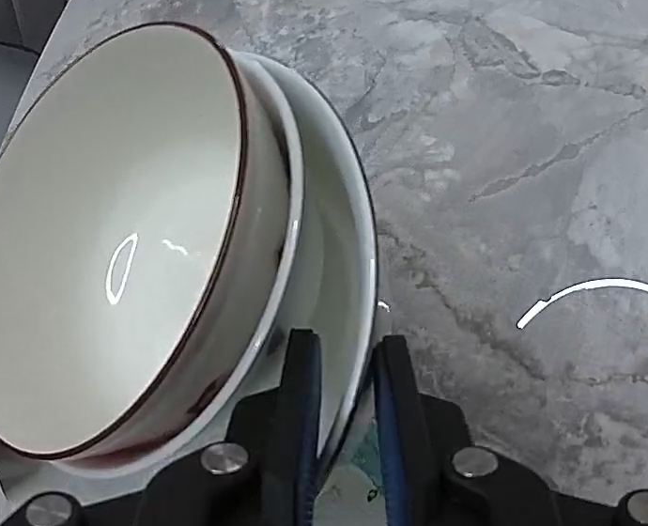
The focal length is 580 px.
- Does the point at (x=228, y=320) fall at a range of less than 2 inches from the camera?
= Nope
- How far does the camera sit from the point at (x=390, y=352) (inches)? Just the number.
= 4.5
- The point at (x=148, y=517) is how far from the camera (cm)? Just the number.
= 7.0
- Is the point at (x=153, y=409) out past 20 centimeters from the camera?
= Nope
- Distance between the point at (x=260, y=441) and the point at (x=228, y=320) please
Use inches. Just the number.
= 1.3
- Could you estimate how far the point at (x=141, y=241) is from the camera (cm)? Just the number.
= 17.5
